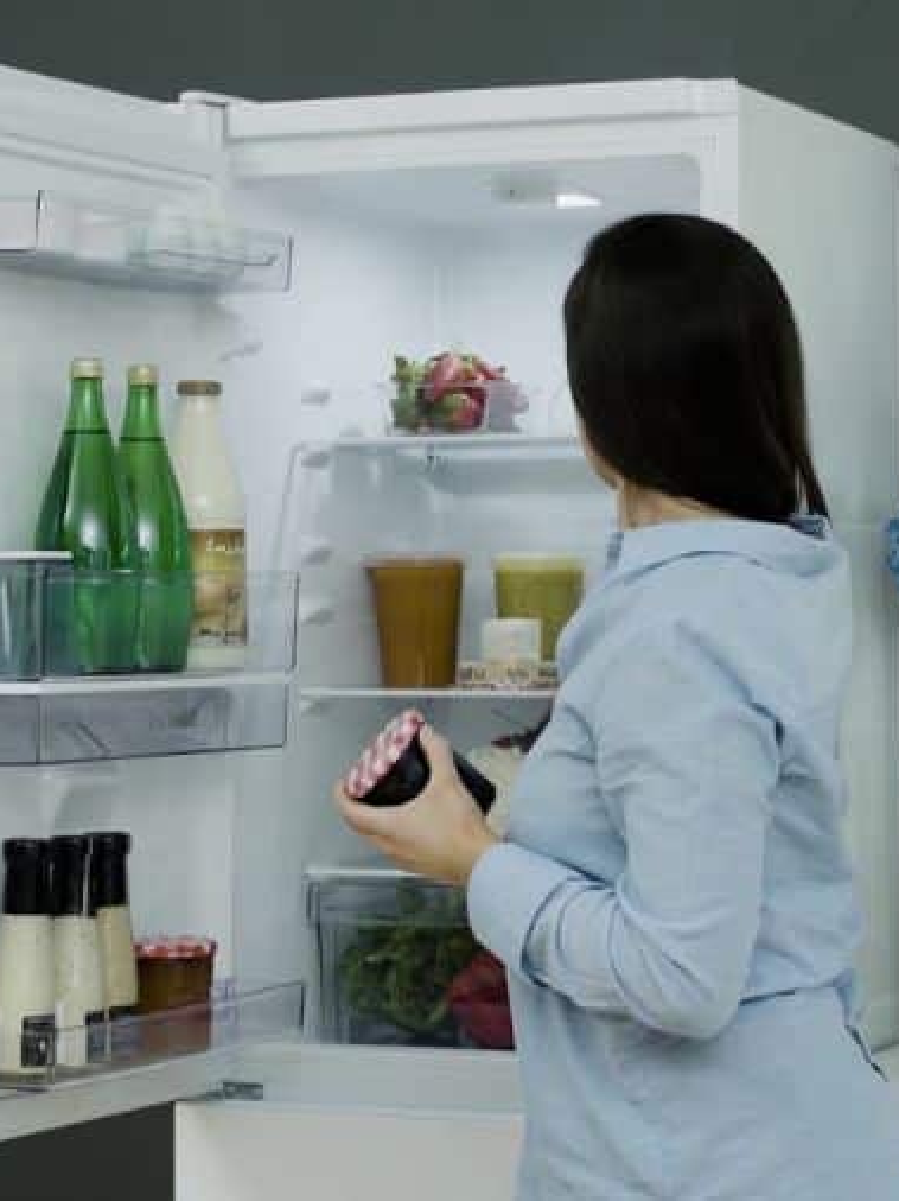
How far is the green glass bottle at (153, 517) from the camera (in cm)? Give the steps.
Edges: (142, 364), (167, 673)
Actual span ~ 26.0 cm
Apparent span = sqrt((167 - 142)**2 + (673 - 364)**2) = 310 px
Focal length ~ 2870 px
Depth = focal length * actual span / apparent span = 2870 * 26.0 / 310 = 240.7 cm
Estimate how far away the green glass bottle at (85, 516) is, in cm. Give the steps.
Edges: (75, 360), (97, 673)
Actual span ~ 25.8 cm
Apparent span = sqrt((97 - 75)**2 + (673 - 360)**2) = 314 px
Depth = focal length * actual span / apparent span = 2870 * 25.8 / 314 = 235.8 cm
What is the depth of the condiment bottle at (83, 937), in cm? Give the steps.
Edges: (77, 835), (82, 1067)
Actual span ~ 18.9 cm
Apparent span = sqrt((82 - 77)**2 + (1067 - 835)**2) = 232 px
Depth = focal length * actual span / apparent span = 2870 * 18.9 / 232 = 233.8 cm
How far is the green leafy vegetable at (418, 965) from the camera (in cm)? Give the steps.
Edges: (420, 885), (420, 1046)
Actual span ~ 15.5 cm
Apparent span = 1046 - 885 = 161 px
Depth = focal length * actual span / apparent span = 2870 * 15.5 / 161 = 276.3 cm
